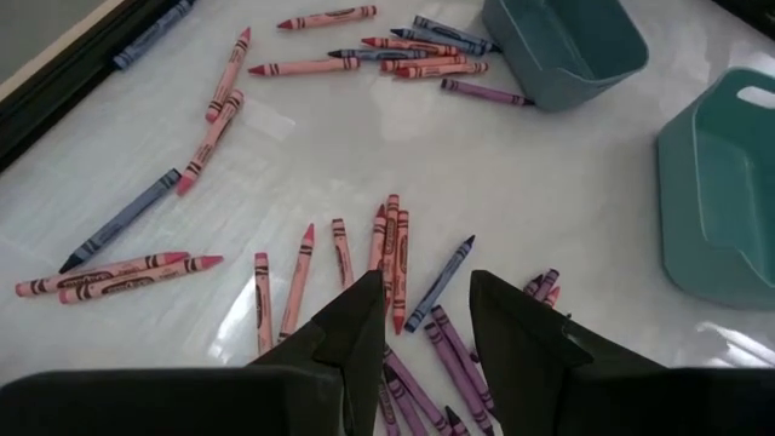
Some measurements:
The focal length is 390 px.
Measured only along the gripper's pointing direction, how far away from the fingertips is the dark blue-grey wax crayon at (154,193)?

157 mm.

Please give the horizontal and the vertical move that line up the jaws with the pink-red crayon at (92,291).

192 mm to the left; 65 mm down.

Tell me the gap between the fingertips and the pink crayon at (313,19).

313 mm.

Which way should I jog the tool to line it up with the dark blue-grey wax crayon at (154,193), left or right?

Left.

